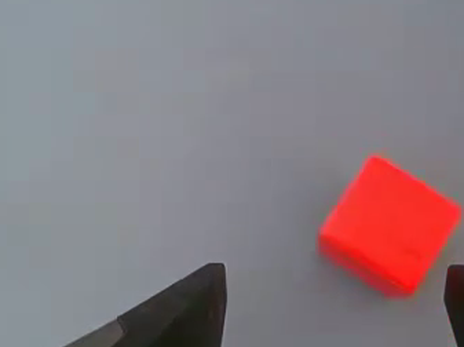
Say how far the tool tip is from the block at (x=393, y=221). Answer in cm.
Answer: About 3.8cm straight-line.
